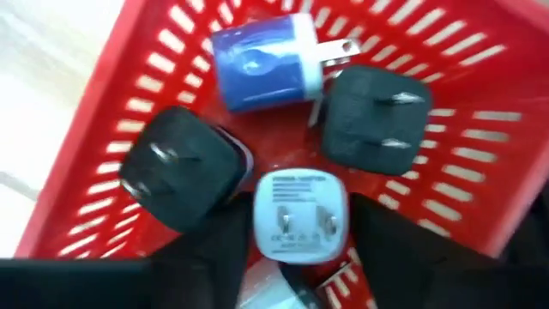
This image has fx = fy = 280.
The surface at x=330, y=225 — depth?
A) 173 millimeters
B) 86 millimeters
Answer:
B)
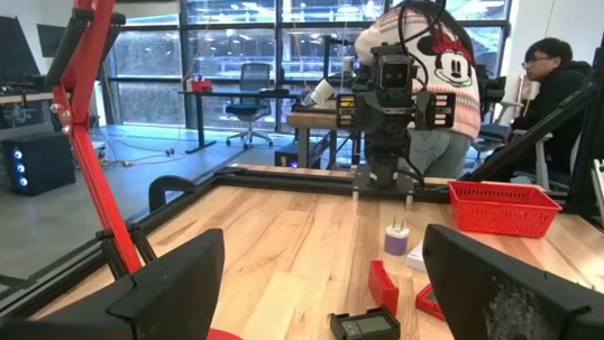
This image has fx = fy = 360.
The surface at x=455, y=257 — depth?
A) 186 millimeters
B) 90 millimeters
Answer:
B)
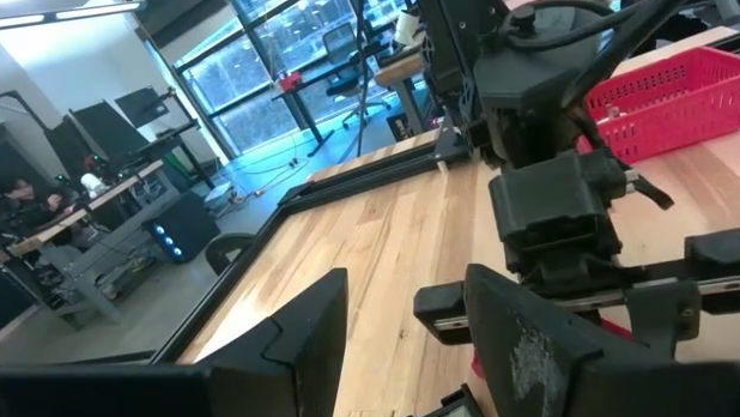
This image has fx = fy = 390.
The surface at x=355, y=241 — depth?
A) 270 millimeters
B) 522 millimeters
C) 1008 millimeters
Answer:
B)
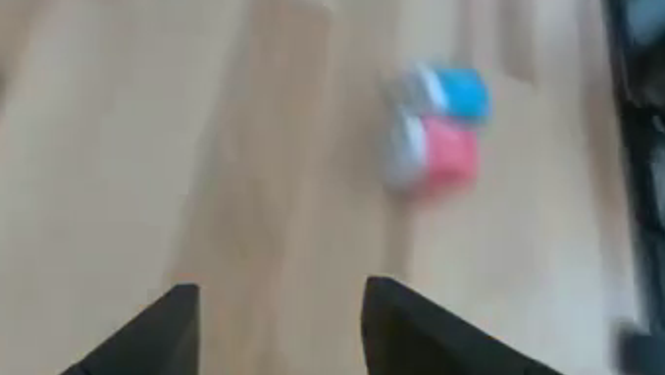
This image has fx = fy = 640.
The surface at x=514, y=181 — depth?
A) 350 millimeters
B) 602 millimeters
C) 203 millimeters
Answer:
A)
